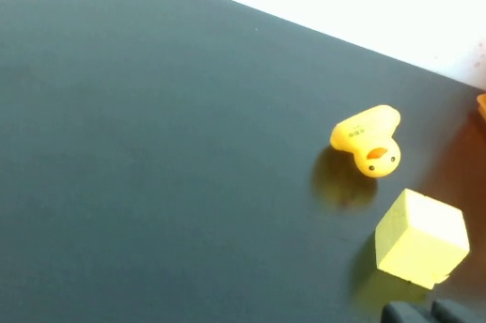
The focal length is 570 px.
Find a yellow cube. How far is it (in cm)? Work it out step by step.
Position in the image: (422, 242)
Endpoints: (379, 223), (464, 257)
Apparent size = √((464 − 379)² + (257 − 223)²) = 92 px
Physical size ≈ 5.5 cm
Depth = focal length × physical size / apparent size = 570 × 5.5 / 92 = 34.1 cm
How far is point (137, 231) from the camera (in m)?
0.298
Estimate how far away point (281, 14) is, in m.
0.590
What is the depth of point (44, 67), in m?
0.386
